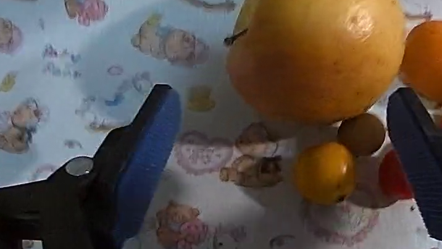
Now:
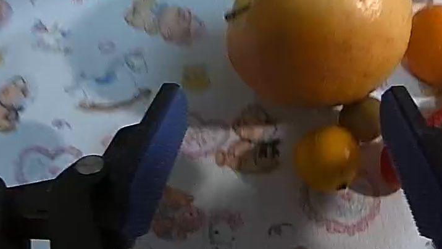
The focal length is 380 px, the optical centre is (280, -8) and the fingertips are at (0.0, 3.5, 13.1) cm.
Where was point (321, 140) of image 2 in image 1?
[318, 155]
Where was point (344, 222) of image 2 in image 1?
[343, 234]
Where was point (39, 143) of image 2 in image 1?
[51, 162]
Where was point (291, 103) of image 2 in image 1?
[289, 121]
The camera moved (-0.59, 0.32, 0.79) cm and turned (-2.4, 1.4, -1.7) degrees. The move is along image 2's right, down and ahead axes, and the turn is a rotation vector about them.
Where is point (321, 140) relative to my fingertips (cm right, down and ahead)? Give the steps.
Match in image 1: (318, 155)
Lens distortion: large, but it mostly cancels out here
Corrected for the turn = (318, 155) rotated by (2.4, -1.4, 1.7) degrees = (304, 137)
Shift in x = 304 − 321 = -17 px
Pixels from centre = 304 − 280 = 24 px
Depth = (focal length × move right − pixels from centre × move ahead) ÷ shift = (380 × (-0.59) − 24 × 0.79) ÷ (-17) = (-224.2 − 18.96) ÷ (-17) = -243.16 ÷ (-17) = 14.3 cm
Right of the camera ≈ 1.6 cm
Down from the camera ≈ 5.9 cm
Offset = (right, down, depth) − fingertips = (1.6, 5.9, 14.3) − (0.0, 3.5, 13.1) = (1.6, 2.4, 1.2) cm
Would the fingertips close on that exact spot? no
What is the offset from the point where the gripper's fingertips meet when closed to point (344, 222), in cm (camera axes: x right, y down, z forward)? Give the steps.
Match in image 1: (343, 234)
Lens distortion: large, but it mostly cancels out here
Corrected for the turn = (343, 234) rotated by (2.4, -1.4, 1.7) degrees = (325, 213)
Shift in x = 325 − 344 = -19 px
Pixels from centre = 325 − 280 = 45 px
Depth = (focal length × move right − pixels from centre × move ahead) ÷ shift = (380 × (-0.59) − 45 × 0.79) ÷ (-19) = (-224.2 − 35.55) ÷ (-19) = -259.75 ÷ (-19) = 13.7 cm
Right of the camera ≈ 2.7 cm
Down from the camera ≈ 9.7 cm
Offset = (right, down, depth) − fingertips = (2.7, 9.7, 13.7) − (0.0, 3.5, 13.1) = (2.7, 6.2, 0.6) cm
Would the fingertips close on that exact spot? no
